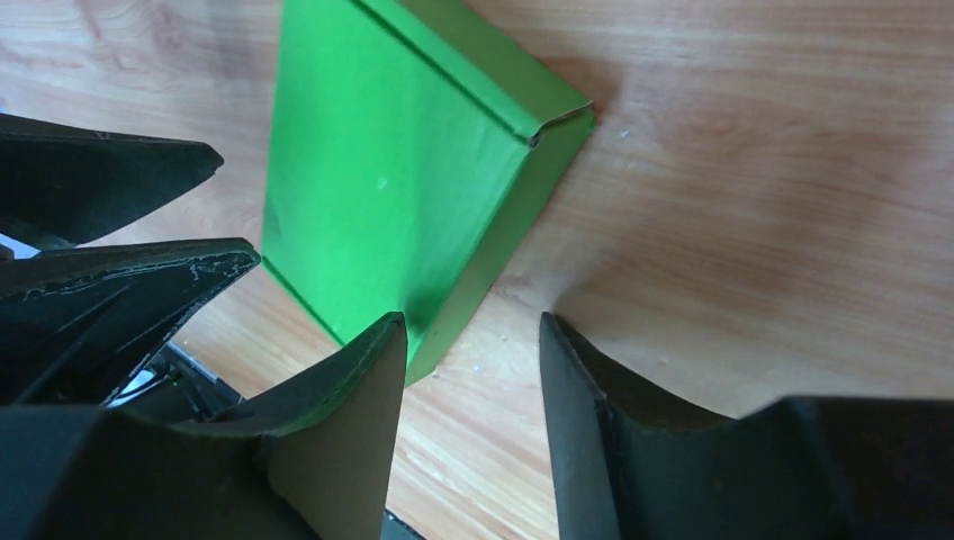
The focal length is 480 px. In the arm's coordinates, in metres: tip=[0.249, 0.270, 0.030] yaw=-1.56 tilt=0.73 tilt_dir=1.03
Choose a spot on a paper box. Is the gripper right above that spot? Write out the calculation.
Paper box: pixel (384, 169)
Spot straight below the gripper: (453, 324)
Error right in the picture ≈ -0.015 m
Error up in the picture ≈ 0.049 m
Picture right, in the arm's axes = (cos(yaw), sin(yaw)) = (cos(-1.56), sin(-1.56)) = (0.011, -1.000)
Picture up, in the arm's axes = (-sin(yaw), cos(yaw)) = (1.000, 0.011)
Move = error right × picture right + error up × picture up = -0.015 × (0.011, -1.000) + 0.049 × (1.000, 0.011) = (0.049, 0.016) m
New position = tip + move = (0.249, 0.270) + (0.049, 0.016) = (0.298, 0.286) m
Length of the move = √(0.049² + 0.016²) = 0.052 m
Lined up (within 0.02 m)? 0.052 ≥ 0.02, so no
